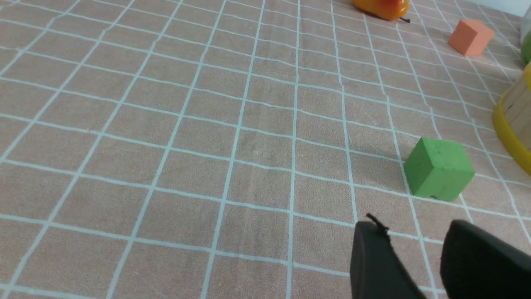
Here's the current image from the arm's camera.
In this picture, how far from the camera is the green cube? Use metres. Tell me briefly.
0.259 metres.

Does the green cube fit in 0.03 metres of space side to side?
no

